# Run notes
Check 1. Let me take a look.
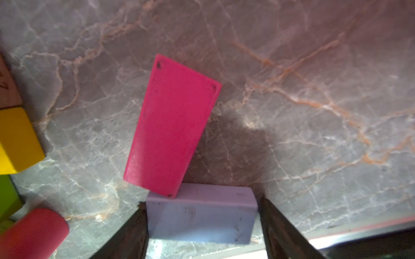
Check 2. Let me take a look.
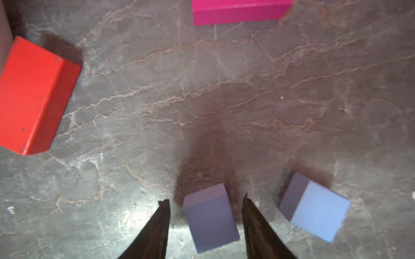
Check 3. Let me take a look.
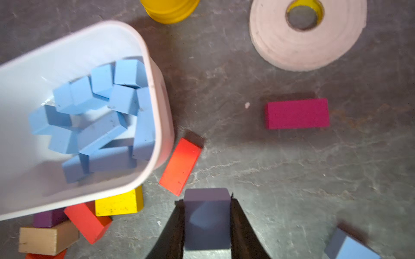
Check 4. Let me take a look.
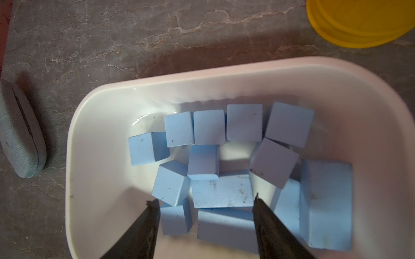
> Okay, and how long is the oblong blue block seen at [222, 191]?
5.9 centimeters
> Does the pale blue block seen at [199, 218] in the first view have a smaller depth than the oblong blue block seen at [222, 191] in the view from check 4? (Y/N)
Y
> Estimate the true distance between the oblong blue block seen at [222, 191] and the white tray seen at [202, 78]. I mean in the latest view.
10.2 centimeters
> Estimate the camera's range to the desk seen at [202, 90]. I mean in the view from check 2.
10.2 centimeters
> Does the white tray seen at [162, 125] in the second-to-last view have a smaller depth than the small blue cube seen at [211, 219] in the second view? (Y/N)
N
